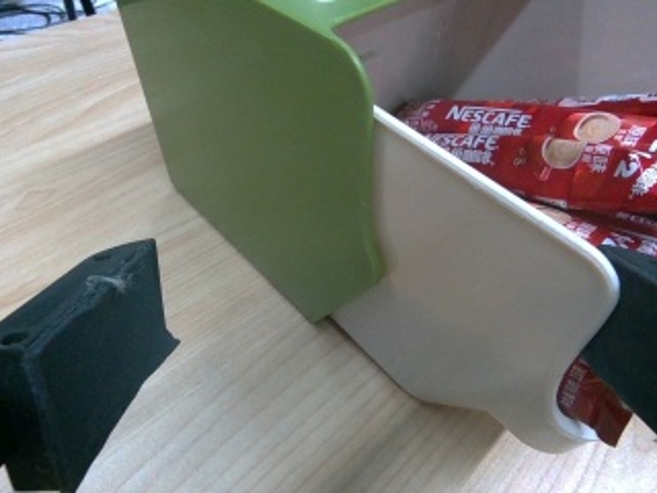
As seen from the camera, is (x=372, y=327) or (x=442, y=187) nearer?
(x=442, y=187)

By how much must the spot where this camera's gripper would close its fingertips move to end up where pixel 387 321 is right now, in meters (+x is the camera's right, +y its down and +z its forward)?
(0.011, 0.019, 0.042)

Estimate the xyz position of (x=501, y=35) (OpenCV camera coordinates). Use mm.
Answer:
(78, -94, 198)

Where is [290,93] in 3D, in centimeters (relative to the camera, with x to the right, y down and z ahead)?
(-1.0, -4.1, 12.0)

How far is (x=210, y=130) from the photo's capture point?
171 millimetres

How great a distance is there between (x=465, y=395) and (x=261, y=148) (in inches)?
4.07

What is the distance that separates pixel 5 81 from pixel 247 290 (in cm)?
25.5

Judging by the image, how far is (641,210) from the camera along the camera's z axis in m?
0.130

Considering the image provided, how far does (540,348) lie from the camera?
0.097 metres

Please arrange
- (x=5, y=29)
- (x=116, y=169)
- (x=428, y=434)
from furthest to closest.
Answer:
(x=5, y=29) > (x=116, y=169) > (x=428, y=434)

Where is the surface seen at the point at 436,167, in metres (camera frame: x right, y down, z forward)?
(0.022, -0.016, 0.091)

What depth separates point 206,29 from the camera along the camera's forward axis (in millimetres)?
136

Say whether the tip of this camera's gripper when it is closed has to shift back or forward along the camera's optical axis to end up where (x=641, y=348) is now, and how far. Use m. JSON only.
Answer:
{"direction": "back", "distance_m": 0.039}

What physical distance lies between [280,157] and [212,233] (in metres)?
0.102

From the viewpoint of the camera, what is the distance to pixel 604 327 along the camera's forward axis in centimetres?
8.3

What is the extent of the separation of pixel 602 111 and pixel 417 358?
4.10 inches

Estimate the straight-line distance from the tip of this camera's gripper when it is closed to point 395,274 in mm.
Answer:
23

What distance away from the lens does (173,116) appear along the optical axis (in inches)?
7.54

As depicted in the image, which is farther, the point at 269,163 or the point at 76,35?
the point at 76,35

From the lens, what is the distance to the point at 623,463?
0.538ft

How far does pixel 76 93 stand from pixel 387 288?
0.277 m

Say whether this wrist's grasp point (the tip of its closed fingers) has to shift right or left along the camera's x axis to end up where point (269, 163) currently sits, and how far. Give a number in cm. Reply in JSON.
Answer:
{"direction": "left", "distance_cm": 2.9}

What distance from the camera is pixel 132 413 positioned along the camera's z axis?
172 mm

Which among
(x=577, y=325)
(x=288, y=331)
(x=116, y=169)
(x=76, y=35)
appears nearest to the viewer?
(x=577, y=325)

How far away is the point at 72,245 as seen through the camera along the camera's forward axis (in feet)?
0.728

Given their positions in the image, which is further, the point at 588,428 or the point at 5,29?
the point at 5,29

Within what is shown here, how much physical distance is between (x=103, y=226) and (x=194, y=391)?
0.348 feet
